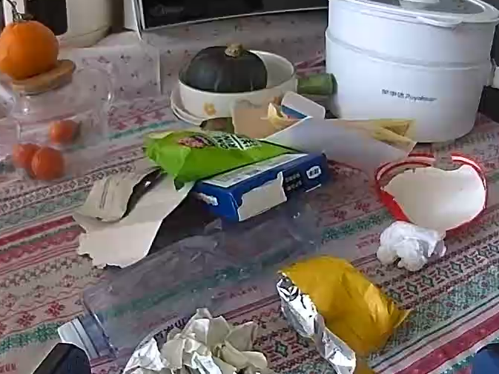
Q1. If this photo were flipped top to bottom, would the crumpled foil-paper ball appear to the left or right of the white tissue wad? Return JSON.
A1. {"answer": "left"}

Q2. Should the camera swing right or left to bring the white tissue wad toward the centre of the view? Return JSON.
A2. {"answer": "right"}

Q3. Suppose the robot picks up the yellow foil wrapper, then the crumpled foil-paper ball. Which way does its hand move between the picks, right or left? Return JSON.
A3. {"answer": "left"}

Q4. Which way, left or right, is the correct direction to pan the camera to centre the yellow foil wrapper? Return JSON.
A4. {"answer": "right"}

